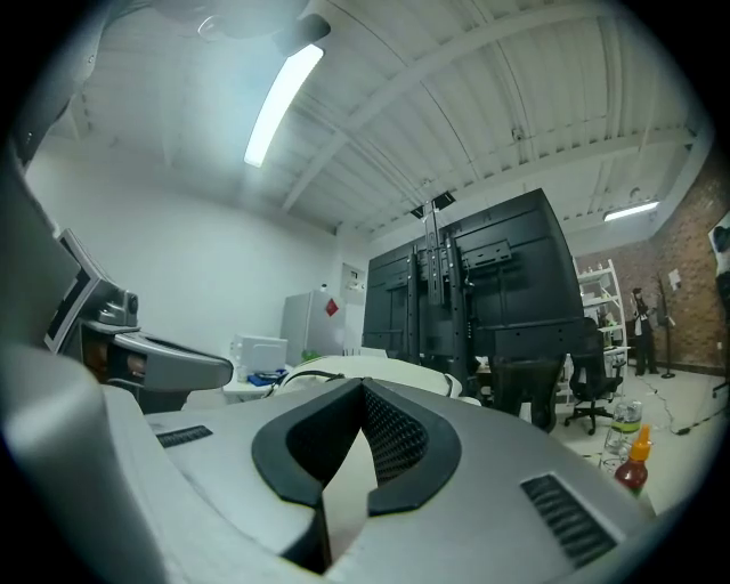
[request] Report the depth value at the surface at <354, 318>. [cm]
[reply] roughly 258.9cm
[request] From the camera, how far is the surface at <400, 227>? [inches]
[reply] roughly 106.7in
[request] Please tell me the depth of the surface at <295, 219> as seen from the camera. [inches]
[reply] roughly 94.2in
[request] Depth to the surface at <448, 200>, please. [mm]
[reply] roughly 867mm
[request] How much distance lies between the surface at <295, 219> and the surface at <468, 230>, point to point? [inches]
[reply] roughly 93.5in
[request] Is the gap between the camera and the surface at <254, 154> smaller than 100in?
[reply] yes
